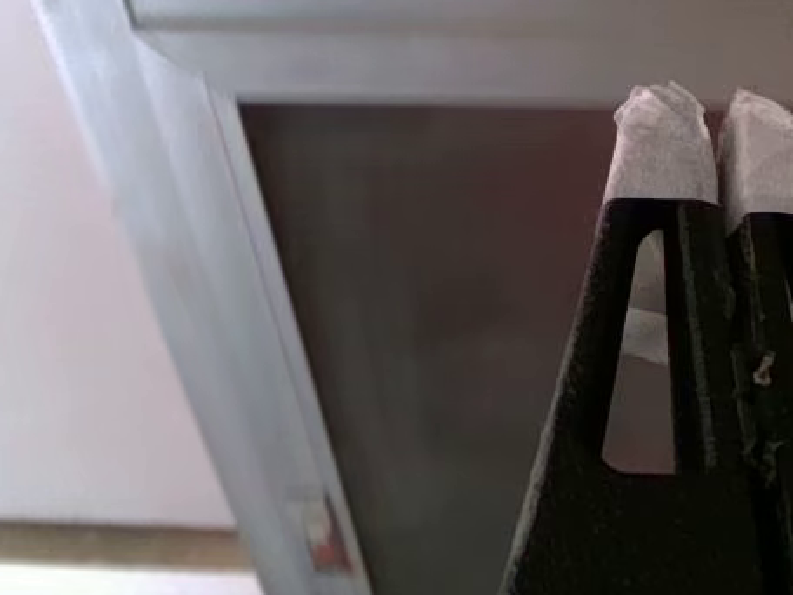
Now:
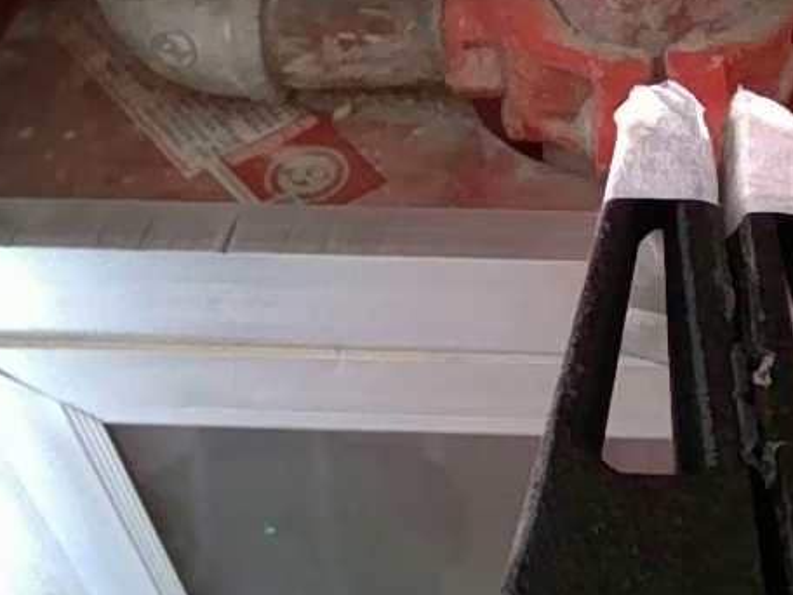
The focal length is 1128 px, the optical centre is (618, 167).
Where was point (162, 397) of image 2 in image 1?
[283, 76]
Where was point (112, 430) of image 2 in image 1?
[242, 108]
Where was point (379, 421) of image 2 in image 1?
[439, 95]
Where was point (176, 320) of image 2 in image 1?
[296, 6]
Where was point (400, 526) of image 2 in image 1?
[449, 203]
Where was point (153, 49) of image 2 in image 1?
out of view
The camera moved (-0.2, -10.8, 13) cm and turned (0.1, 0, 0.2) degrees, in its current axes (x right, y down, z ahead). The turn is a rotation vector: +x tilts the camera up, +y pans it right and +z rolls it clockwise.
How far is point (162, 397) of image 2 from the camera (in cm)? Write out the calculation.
In image 1: (283, 76)
Lens distortion: small
Without the rotation = (283, 76) rotated by (-0.1, 0, -0.2) degrees = (283, 79)
Parallax in y = 79 - 397 = -318 px
Pixels from centre = 79 - 167 = -88 px
Depth = (focal length * move down - pixels from centre * move ahead) / parallax = (1128 * (-10.8) - (-88) * 13) / (-318) = (-12182.4 - (-1144)) / (-318) = -11038.4 / (-318) = 34.7 cm
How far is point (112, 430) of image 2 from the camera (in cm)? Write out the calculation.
In image 1: (242, 108)
Lens distortion: small
Without the rotation = (242, 108) rotated by (-0.1, 0, -0.2) degrees = (242, 111)
Parallax in y = 111 - 430 = -319 px
Pixels from centre = 111 - 167 = -56 px
Depth = (focal length * move down - pixels from centre * move ahead) / parallax = (1128 * (-10.8) - (-56) * 13) / (-319) = (-12182.4 - (-728)) / (-319) = -11454.4 / (-319) = 35.9 cm
